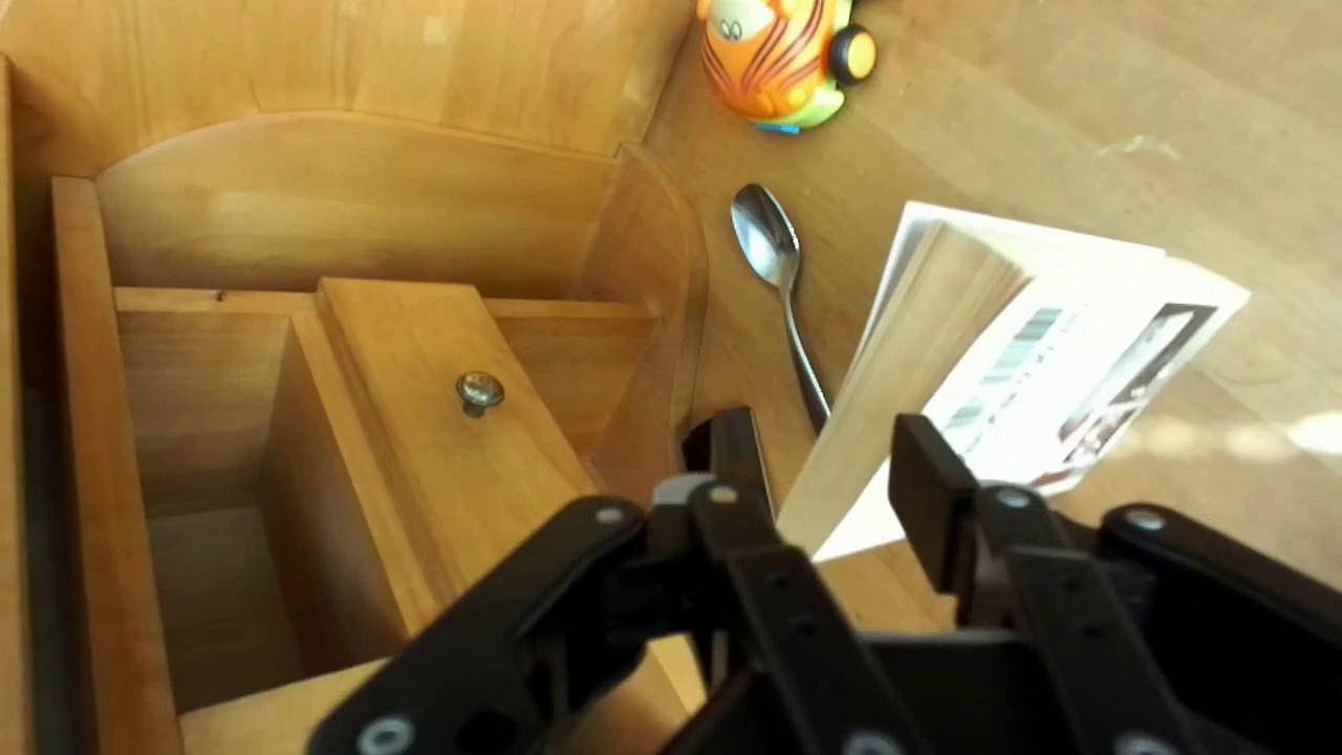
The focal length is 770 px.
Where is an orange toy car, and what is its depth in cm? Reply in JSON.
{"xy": [784, 50], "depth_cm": 39.3}
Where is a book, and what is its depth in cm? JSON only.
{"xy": [1036, 321], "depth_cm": 19.3}
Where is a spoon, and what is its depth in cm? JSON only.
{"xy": [766, 234], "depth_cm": 45.4}
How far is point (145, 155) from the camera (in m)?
0.41
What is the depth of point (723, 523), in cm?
11.8
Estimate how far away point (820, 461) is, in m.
0.22
